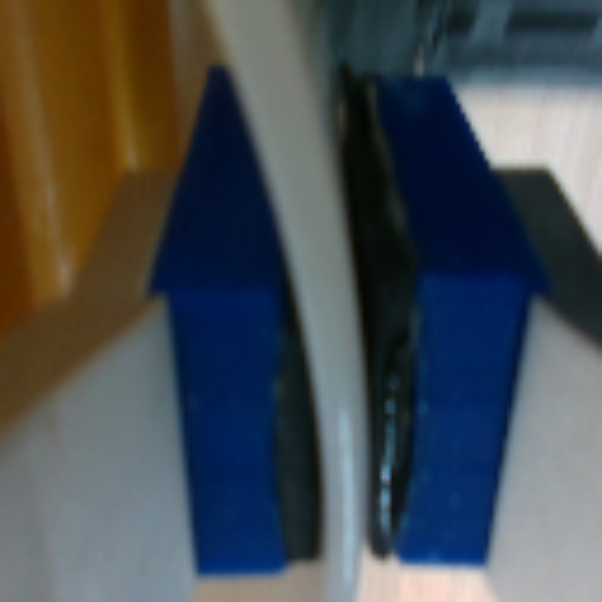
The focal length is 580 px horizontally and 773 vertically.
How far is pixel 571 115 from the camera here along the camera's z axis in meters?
0.294

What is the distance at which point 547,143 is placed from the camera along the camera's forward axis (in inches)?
11.91

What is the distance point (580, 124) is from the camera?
29.6 cm

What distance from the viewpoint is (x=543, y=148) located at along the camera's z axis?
0.997 feet

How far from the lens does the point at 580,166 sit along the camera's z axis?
0.305 m

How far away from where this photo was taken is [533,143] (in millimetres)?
304

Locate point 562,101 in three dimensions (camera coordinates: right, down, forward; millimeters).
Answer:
(130, -74, 292)

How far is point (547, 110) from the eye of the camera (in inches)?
11.63

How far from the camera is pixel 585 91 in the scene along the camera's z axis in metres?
0.288

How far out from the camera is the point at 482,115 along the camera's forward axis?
0.301 metres
